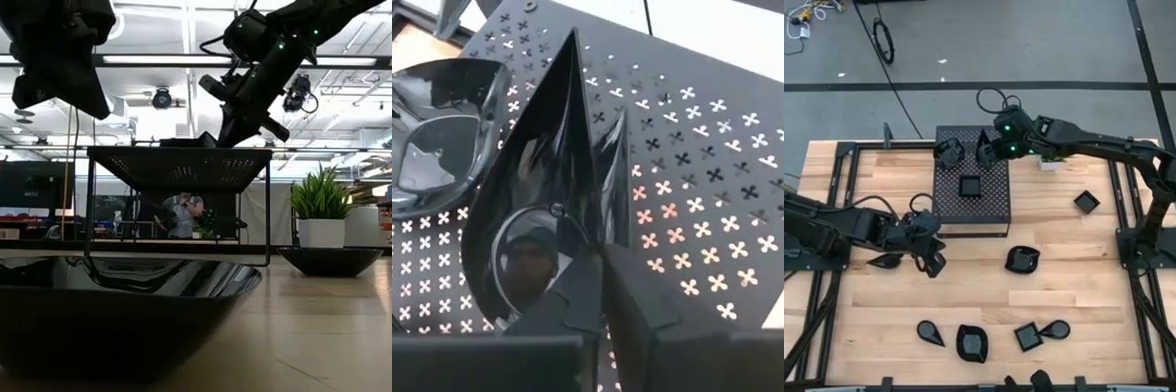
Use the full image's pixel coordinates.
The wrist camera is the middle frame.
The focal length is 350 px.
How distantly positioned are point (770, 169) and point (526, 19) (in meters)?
0.165

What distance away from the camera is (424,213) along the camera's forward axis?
15.5 cm

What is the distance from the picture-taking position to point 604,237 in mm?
127

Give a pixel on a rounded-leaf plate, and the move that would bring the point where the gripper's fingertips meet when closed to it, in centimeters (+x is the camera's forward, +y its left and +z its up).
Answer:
(415, 137), offset (7.8, 9.9, 5.1)

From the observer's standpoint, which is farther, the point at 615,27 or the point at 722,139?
the point at 615,27

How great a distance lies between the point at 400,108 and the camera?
184 mm

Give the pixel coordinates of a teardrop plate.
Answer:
(546, 186)

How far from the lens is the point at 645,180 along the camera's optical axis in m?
0.167

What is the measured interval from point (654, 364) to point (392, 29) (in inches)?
20.79

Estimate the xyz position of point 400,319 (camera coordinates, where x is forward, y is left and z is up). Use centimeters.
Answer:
(17.0, 9.3, -6.1)

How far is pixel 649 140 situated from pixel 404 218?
12.0 centimetres

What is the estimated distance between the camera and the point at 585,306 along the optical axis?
0.067 m

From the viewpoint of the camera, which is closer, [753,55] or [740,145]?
[740,145]

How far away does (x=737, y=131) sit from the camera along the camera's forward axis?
16.5 centimetres

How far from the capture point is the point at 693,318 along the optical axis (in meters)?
0.064

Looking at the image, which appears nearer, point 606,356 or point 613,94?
point 606,356

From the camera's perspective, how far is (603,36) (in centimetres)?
20.2

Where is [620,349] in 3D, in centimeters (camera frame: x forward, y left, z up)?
(8.8, -0.8, -3.8)

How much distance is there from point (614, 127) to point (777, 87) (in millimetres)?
77
